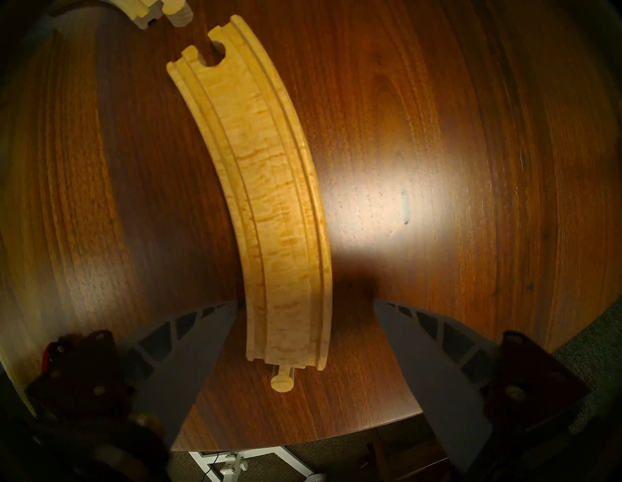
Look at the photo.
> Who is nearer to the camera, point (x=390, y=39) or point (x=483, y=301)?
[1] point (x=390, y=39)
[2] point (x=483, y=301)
[1] point (x=390, y=39)
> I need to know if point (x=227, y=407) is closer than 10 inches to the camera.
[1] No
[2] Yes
[2] Yes
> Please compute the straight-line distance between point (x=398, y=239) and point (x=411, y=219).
0.5 inches.
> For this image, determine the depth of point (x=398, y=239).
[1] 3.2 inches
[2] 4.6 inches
[2] 4.6 inches
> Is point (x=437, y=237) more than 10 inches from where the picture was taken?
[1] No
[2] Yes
[1] No
